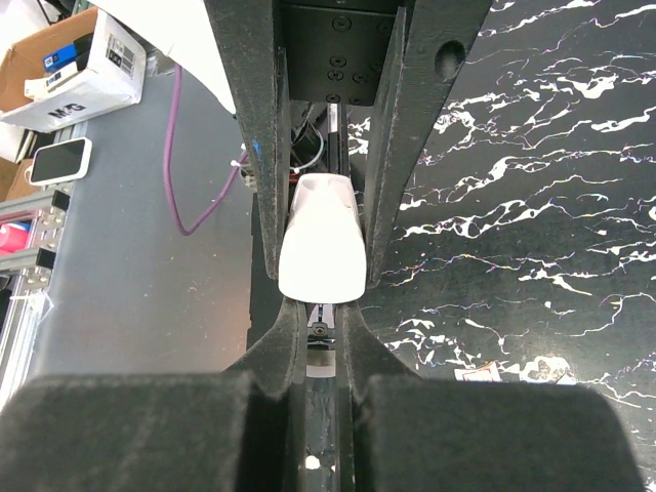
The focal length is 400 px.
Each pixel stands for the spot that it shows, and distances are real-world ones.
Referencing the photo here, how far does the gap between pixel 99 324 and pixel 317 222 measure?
1.883 ft

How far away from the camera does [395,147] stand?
0.402ft

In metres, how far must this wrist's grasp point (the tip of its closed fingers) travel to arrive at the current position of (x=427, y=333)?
0.30

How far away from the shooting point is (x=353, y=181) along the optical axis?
51.5 cm

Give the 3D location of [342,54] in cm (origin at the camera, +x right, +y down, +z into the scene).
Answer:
(0.5, -7.1, 14.6)

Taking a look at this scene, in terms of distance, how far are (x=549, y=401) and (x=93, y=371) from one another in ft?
2.15

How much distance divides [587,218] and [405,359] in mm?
234

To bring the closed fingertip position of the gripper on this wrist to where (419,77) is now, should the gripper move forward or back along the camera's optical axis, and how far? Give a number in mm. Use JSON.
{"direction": "back", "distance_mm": 37}

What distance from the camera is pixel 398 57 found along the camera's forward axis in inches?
4.39

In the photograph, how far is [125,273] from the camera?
23.74 inches

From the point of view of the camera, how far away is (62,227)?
691 mm

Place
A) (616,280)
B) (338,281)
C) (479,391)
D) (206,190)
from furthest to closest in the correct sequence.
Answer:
1. (206,190)
2. (616,280)
3. (338,281)
4. (479,391)

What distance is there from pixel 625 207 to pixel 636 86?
14.4 cm

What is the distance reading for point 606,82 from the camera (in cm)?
44.2

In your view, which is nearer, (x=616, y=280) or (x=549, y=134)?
(x=616, y=280)

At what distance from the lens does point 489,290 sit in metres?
0.41

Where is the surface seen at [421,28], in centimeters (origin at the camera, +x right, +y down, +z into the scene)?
(2.4, -5.8, 10.5)

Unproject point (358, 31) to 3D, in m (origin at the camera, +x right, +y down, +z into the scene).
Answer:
(0.010, -0.074, 0.135)

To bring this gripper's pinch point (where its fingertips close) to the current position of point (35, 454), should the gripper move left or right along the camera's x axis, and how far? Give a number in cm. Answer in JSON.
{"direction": "left", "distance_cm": 2.0}

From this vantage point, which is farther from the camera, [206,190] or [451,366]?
[206,190]

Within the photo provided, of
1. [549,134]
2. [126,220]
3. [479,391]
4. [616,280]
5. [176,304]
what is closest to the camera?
[479,391]

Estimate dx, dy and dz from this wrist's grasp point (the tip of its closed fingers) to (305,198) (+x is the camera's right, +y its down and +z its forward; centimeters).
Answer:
(-0.7, -3.9, 0.0)

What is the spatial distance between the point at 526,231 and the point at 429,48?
36.3 centimetres

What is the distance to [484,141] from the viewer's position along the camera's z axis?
1.541ft

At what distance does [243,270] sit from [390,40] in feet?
1.42

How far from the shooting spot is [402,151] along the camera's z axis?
12.3cm

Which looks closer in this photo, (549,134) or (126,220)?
(549,134)
